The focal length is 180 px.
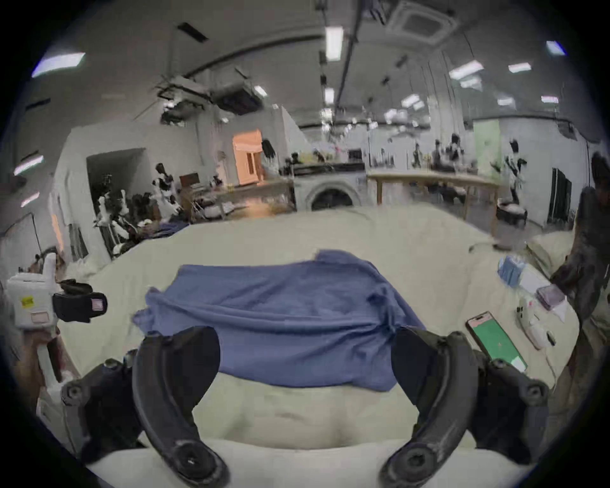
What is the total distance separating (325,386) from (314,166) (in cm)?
138.9

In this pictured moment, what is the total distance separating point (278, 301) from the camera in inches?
14.76

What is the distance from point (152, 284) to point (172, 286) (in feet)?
0.425

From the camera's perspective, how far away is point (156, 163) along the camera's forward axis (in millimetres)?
3569

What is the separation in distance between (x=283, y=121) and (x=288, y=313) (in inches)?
262.81

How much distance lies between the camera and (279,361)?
23.7 centimetres

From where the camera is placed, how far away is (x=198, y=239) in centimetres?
88.9

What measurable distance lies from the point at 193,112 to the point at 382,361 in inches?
266.98

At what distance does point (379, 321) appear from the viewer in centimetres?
27.2

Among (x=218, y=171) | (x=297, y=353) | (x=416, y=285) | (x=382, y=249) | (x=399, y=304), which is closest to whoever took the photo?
(x=297, y=353)

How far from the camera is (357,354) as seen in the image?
0.233 meters

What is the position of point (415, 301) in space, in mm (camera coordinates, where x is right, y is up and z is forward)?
(231, -121, 322)

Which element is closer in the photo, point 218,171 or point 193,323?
point 193,323

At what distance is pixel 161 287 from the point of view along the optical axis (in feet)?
1.531

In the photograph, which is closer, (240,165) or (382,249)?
(382,249)

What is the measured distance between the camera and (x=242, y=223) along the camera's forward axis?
1.080 metres

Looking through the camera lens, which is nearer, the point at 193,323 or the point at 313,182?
the point at 193,323

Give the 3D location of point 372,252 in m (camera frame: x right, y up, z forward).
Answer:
(0.210, -0.025, 0.534)

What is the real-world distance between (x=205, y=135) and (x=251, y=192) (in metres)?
5.524

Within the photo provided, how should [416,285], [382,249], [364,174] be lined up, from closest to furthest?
[416,285] → [382,249] → [364,174]

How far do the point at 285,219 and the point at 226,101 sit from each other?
5327 millimetres

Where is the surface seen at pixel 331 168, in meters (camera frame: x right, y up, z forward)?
(0.209, 0.590, 1.315)

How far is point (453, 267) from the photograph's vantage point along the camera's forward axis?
39.2 centimetres
